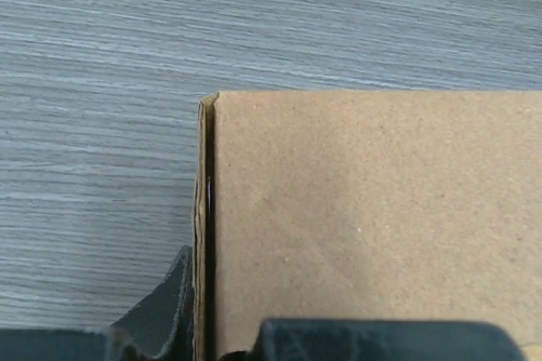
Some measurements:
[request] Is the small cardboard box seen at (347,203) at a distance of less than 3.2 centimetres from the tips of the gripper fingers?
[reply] No
